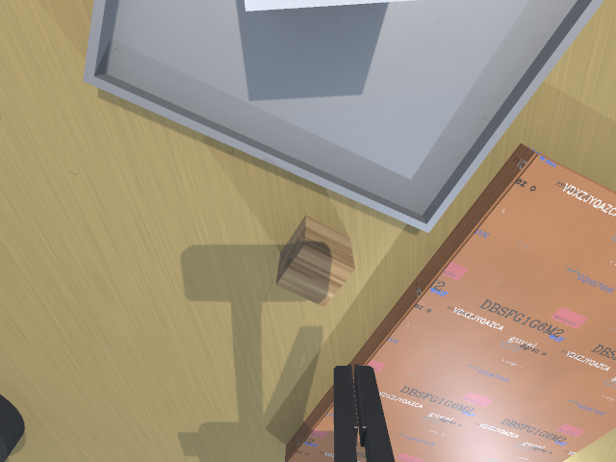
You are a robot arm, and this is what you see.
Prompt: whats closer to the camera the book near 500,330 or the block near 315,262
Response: The block

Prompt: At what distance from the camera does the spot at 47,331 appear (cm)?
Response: Around 20.7 centimeters

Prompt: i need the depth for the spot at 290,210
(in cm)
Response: Around 16.5 centimeters

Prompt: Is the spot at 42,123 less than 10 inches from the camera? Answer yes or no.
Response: Yes

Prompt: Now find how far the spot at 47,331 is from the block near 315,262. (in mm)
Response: Around 165 millimeters

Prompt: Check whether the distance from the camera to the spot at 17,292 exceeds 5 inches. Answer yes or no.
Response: Yes

